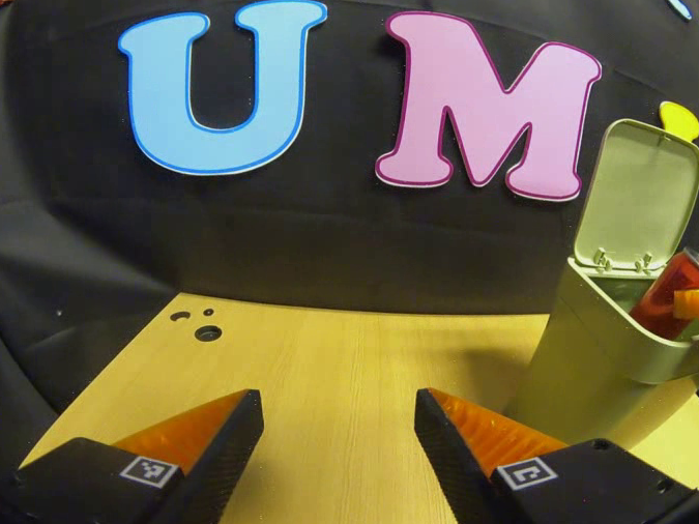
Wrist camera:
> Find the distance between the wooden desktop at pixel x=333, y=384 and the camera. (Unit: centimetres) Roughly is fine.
48 cm
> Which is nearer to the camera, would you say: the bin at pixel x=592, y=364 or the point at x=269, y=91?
The bin at pixel x=592, y=364
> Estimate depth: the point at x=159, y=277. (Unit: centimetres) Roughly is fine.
61 cm
